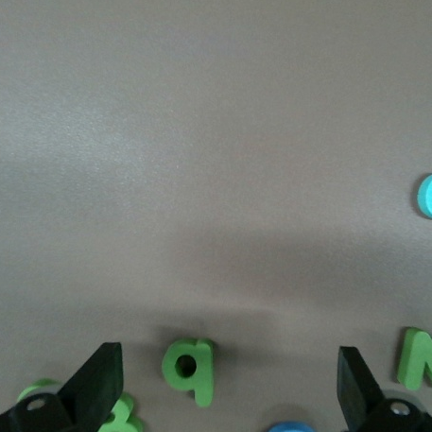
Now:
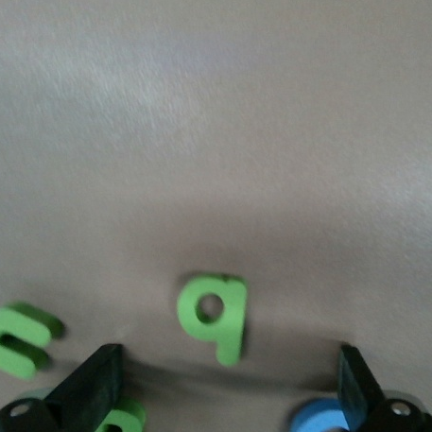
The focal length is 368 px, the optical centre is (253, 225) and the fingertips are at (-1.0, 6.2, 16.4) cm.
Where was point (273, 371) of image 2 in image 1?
[240, 407]
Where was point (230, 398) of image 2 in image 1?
out of view
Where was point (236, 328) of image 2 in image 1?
[207, 377]
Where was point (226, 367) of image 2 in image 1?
[203, 408]
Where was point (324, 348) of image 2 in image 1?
[279, 388]
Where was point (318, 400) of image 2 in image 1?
[278, 424]
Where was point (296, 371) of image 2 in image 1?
[258, 406]
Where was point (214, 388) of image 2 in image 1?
[195, 425]
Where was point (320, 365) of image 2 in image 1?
[276, 398]
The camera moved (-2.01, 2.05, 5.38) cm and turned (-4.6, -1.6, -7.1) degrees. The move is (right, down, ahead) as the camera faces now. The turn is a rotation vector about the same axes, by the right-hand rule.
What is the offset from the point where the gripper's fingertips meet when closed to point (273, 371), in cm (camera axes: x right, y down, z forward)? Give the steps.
Same point in image 1: (240, 407)
Lens distortion: small
Without the rotation = (240, 407) rotated by (4.6, 1.6, 7.1) degrees = (231, 369)
Parallax in x = 231 - 273 = -42 px
Pixels from centre = 231 - 253 = -22 px
Depth = (focal length * move right - pixels from centre * move ahead) / parallax = (368 * (-2.01) - (-22) * 5.38) / (-42) = (-739.68 - (-118.36)) / (-42) = -621.32 / (-42) = 14.8 cm
Right of the camera = (x - centre x) * depth / focal length = (273 - 253) * 14.8 / 368 = 0.8 cm
Down from the camera = (y - centre y) * depth / focal length = (371 - 225) * 14.8 / 368 = 5.9 cm
Offset = (right, down, depth) - fingertips = (0.8, 5.9, 14.8) - (-1.0, 6.2, 16.4) = (1.8, -0.3, -1.6) cm
Between the fingers? yes
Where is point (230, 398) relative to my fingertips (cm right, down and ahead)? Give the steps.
Same point in image 1: out of view, so can't triangulate
Depth by eye: about 14.7 cm
Right of the camera = (x - centre x) * depth / focal length = (230 - 253) * 14.7 / 368 = -0.9 cm
Down from the camera = (y - centre y) * depth / focal length = (398 - 225) * 14.7 / 368 = 6.9 cm
Offset = (right, down, depth) - fingertips = (-0.9, 6.9, 14.7) - (-1.0, 6.2, 16.4) = (0.1, 0.7, -1.7) cm
Between the fingers? yes
